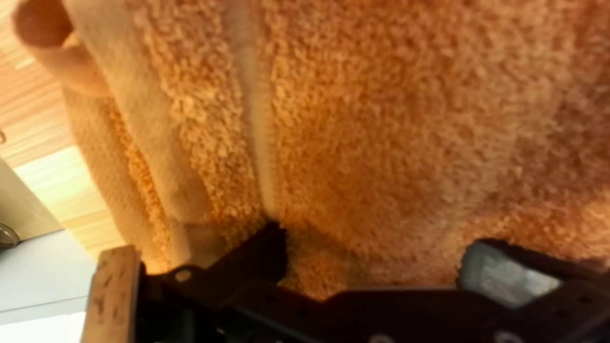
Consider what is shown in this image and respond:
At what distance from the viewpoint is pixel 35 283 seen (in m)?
0.235

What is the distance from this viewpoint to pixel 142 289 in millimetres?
91

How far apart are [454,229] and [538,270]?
26mm

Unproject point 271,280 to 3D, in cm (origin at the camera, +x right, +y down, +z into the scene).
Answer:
(-0.8, 2.8, 8.9)

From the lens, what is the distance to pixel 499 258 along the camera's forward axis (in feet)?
0.333

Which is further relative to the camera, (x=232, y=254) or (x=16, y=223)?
(x=16, y=223)

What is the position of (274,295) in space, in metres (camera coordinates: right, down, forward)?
(-0.007, 0.030, 0.085)

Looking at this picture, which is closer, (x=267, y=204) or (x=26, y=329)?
(x=267, y=204)

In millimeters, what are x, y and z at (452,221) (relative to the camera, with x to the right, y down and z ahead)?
(47, 16, 112)

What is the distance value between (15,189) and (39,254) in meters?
0.055

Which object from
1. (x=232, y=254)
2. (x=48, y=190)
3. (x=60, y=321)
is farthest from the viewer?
(x=60, y=321)

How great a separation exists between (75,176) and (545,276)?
0.173m

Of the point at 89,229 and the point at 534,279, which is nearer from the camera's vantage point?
the point at 534,279

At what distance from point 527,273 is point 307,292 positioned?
2.34 inches

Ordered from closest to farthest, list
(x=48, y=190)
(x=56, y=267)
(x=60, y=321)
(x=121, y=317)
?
(x=121, y=317), (x=48, y=190), (x=60, y=321), (x=56, y=267)

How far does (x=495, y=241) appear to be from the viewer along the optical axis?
0.111 m

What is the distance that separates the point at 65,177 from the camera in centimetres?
15.1

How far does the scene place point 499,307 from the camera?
0.077 m

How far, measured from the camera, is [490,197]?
107 mm

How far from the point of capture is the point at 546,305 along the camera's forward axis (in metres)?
0.075

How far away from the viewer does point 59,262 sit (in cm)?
24.7

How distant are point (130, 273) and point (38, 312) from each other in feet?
0.550

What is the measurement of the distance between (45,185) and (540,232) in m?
0.193
